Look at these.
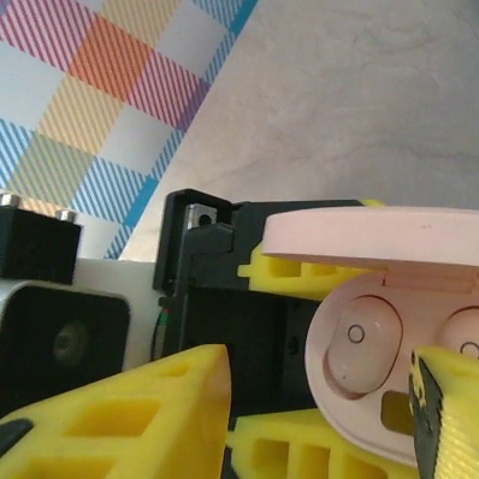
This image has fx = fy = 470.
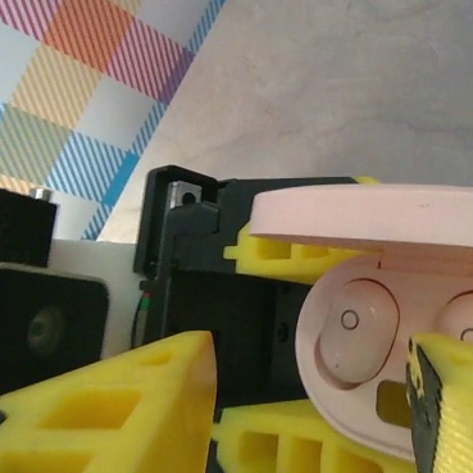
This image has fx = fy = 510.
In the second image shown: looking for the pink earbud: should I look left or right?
right
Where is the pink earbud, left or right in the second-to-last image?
right
